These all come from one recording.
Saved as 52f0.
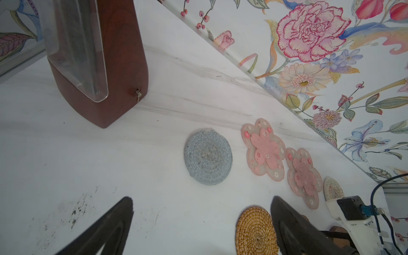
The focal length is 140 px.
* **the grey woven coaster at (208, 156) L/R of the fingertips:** Right
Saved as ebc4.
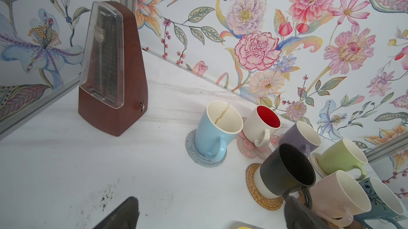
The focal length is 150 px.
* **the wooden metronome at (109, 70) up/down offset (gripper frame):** Up by 4.6 cm
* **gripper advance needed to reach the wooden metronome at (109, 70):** 18.5 cm
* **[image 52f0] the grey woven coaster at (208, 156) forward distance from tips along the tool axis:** 16.8 cm
